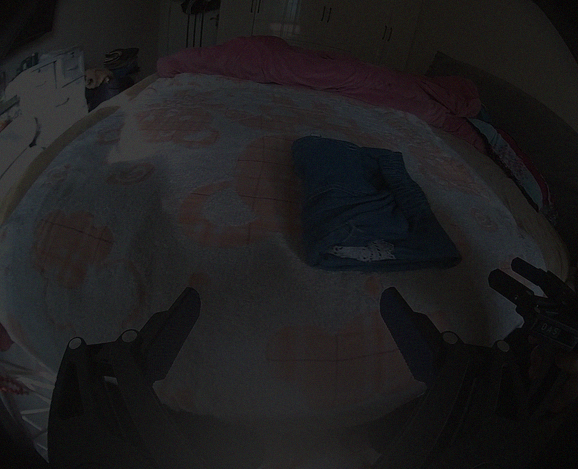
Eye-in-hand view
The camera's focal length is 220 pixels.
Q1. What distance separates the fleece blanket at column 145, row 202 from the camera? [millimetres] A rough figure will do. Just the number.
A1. 208

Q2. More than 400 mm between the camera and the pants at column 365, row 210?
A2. nope

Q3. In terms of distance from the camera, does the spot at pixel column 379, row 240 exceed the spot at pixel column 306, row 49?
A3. nope

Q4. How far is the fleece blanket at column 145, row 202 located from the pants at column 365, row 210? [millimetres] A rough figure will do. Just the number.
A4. 225

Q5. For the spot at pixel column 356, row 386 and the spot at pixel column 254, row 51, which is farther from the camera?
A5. spot at pixel column 254, row 51

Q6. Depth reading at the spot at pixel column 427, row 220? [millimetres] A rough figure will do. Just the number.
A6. 240

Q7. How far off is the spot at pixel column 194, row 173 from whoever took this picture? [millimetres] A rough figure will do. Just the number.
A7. 253

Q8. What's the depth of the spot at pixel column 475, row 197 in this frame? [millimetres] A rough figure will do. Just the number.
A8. 353

